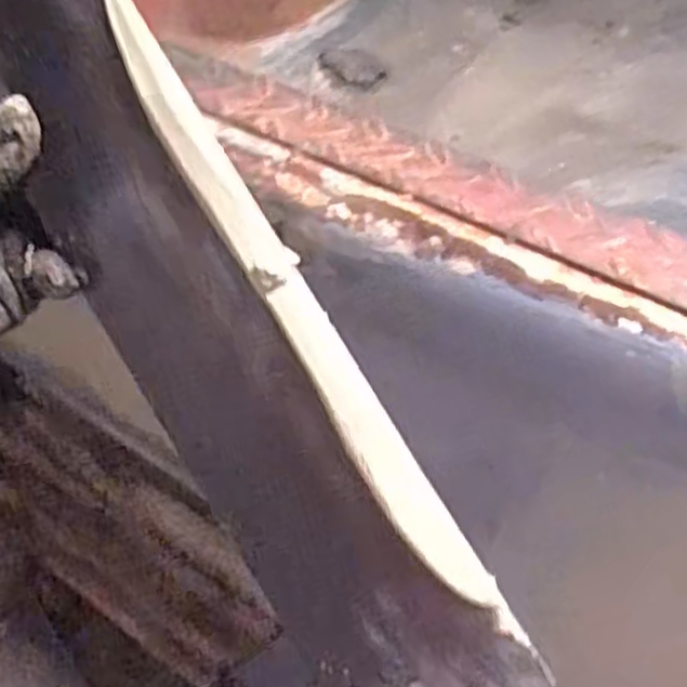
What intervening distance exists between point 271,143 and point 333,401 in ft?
0.635

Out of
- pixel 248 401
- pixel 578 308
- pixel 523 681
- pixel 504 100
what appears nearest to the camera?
pixel 523 681

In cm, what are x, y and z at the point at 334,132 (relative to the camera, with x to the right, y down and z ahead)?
(-0.4, -11.1, 42.3)

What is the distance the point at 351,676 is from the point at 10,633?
1.184 metres

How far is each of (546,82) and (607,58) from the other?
111 mm

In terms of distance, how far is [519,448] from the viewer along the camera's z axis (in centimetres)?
42.6

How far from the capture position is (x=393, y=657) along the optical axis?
0.947 ft

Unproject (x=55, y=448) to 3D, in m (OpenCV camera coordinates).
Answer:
(-0.362, 0.133, 1.044)

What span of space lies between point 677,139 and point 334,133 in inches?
33.64

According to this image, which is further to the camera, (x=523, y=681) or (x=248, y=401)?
(x=248, y=401)

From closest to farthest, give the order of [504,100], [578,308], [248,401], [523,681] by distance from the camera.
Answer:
1. [523,681]
2. [248,401]
3. [578,308]
4. [504,100]

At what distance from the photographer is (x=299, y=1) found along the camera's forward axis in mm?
1236

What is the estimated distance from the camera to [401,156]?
1.348 feet

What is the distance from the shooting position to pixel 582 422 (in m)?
0.384

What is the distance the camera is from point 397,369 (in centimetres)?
44.0

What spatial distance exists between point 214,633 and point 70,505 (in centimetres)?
24.6

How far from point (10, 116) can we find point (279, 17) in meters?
1.024

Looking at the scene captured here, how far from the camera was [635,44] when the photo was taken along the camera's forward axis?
4.068ft

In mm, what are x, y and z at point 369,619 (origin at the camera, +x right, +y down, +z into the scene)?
(10, 99, 291)

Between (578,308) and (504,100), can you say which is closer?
(578,308)

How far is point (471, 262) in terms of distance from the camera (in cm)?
36.9

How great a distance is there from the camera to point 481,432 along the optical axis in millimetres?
436
